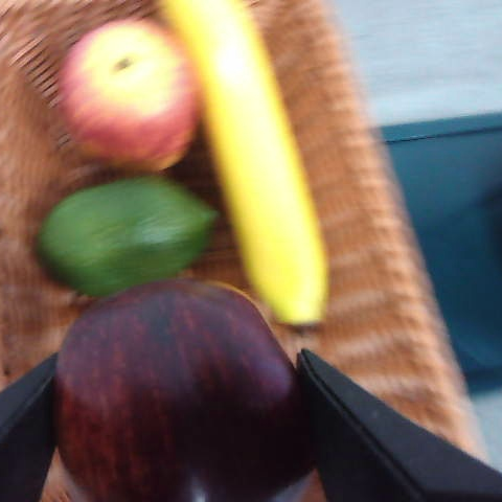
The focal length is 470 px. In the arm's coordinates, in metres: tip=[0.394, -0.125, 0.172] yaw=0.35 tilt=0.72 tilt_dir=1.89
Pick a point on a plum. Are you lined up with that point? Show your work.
Plum: pixel (182, 393)
Where the gripper would land if lowered straight down: (187, 365)
Error right in the picture ~ -0.002 m
Error up in the picture ~ -0.009 m
Picture right, in the arm's axes = (cos(yaw), sin(yaw)) = (cos(0.35), sin(0.35)) = (0.939, 0.343)
Picture up, in the arm's axes = (-sin(yaw), cos(yaw)) = (-0.343, 0.939)
Move = error right * picture right + error up * picture up = -0.002 * (0.939, 0.343) + (-0.009) * (-0.343, 0.939) = (0.001, -0.009) m
New position = tip + move = (0.394, -0.125) + (0.001, -0.009) = (0.395, -0.134) m
Distance to move = sqrt(0.001**2 + (-0.009)**2) = 0.009 m
Lined up (within 0.02 m)? 0.009 < 0.02, so yes
